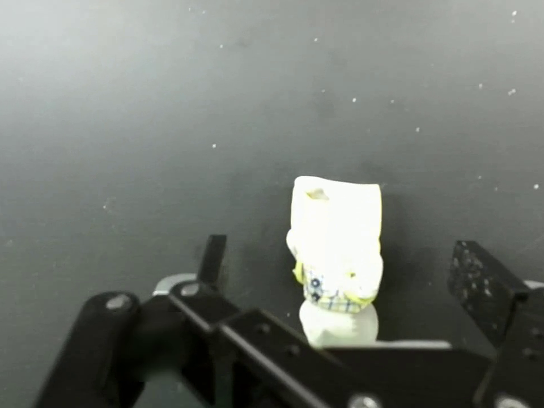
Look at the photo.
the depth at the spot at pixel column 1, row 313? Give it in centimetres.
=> 23.2 cm
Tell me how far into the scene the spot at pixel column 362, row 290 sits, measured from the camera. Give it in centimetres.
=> 16.0 cm
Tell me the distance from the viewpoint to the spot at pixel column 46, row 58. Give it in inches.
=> 7.8 in
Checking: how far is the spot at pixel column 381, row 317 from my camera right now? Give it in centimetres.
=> 19.6 cm
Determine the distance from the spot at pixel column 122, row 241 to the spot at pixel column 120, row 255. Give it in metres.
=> 0.008 m
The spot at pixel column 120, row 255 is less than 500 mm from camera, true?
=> Yes
